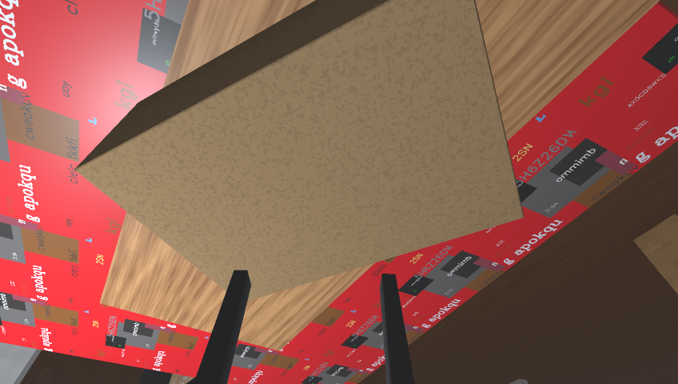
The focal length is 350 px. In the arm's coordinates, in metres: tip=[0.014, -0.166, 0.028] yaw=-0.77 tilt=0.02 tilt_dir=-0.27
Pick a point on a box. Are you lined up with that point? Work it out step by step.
Box: at (320, 145)
Spot straight below the gripper: (323, 152)
Error right in the image ~ -0.001 m
Error up in the image ~ 0.006 m
Image right, in the arm's axes = (cos(yaw), sin(yaw)) = (cos(-0.77), sin(-0.77)) = (0.718, -0.696)
Image up, in the arm's axes = (-sin(yaw), cos(yaw)) = (0.696, 0.718)
Move = error right * image right + error up * image up = -0.001 * (0.718, -0.696) + 0.006 * (0.696, 0.718) = (0.003, 0.005) m
Goal = tip + move = (0.014, -0.166) + (0.003, 0.005) = (0.017, -0.161) m
Length of the move = sqrt(0.003**2 + 0.005**2) = 0.006 m
Lined up (within 0.02 m)? 0.006 < 0.02, so yes
